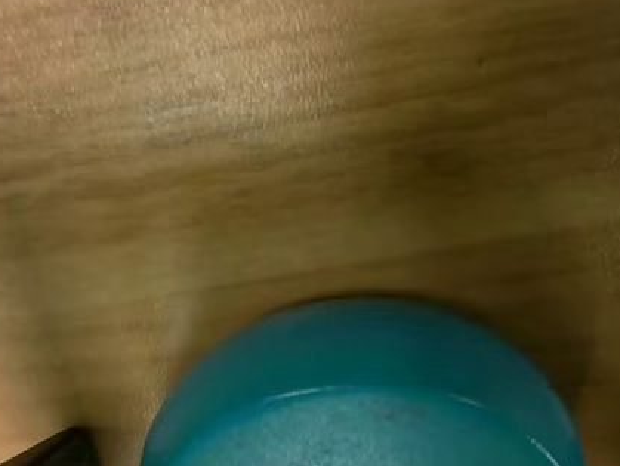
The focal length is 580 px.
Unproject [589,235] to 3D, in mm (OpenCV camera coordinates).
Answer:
(37, 0, 73)

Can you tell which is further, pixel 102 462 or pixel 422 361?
pixel 102 462

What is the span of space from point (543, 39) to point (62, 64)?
54 millimetres

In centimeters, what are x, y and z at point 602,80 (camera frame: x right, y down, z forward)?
(3.4, -1.8, 6.5)

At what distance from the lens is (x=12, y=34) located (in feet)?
0.222

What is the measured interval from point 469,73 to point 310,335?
0.119 ft

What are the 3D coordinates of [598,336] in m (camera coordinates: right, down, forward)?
(0.042, 0.015, 0.079)

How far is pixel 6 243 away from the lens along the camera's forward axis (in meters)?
0.079

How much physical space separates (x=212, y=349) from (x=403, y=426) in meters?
0.030

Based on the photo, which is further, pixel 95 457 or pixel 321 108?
pixel 95 457

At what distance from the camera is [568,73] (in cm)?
6.5

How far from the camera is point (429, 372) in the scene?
0.214ft

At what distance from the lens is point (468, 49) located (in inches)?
2.54

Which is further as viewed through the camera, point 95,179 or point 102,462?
point 102,462

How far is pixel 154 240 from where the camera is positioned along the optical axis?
78mm

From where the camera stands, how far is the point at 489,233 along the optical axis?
0.074m

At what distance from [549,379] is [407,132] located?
4.4 cm

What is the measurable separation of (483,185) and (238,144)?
30 mm

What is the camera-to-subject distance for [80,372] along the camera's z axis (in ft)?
0.289

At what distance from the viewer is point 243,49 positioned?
6.6 centimetres
